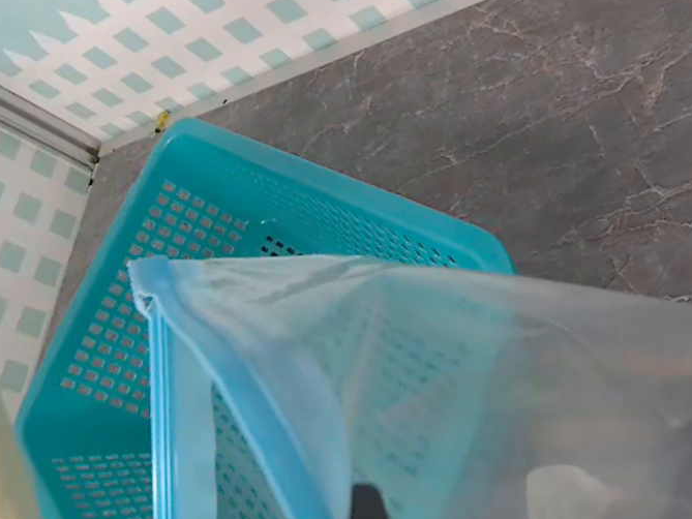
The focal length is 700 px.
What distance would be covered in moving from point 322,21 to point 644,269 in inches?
14.67

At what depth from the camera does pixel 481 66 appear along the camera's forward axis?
49.2cm

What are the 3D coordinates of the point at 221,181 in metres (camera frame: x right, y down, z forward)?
(-0.099, -0.061, 0.549)

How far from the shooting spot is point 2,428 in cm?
22.2

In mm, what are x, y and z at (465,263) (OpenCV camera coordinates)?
(56, -1, 330)

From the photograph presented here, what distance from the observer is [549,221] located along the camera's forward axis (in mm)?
421

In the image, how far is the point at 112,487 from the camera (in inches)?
20.28

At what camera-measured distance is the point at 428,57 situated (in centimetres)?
53.0

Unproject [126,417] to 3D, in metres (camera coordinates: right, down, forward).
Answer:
(-0.174, 0.112, 0.575)

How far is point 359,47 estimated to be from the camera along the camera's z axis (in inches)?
24.39

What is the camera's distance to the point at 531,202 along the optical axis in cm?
43.2

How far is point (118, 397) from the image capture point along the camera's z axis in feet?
1.87

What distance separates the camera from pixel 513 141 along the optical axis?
0.46m
